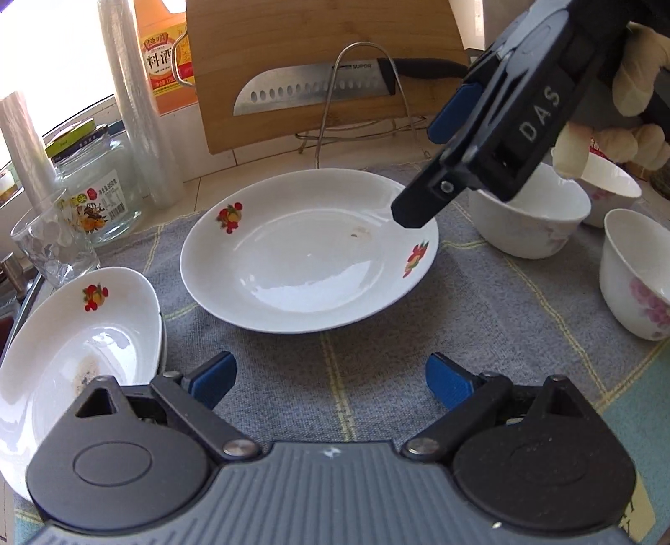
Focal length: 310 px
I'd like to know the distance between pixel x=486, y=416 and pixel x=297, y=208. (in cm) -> 23.6 cm
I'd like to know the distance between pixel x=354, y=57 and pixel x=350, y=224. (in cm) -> 21.3 cm
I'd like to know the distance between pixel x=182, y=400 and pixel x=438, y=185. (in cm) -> 12.1 cm
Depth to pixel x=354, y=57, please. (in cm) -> 29.1 cm
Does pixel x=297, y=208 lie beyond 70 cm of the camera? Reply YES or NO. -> NO
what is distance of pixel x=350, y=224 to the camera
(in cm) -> 25.4 cm
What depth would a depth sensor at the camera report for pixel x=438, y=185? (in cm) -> 11.9 cm
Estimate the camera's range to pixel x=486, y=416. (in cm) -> 7.2 cm
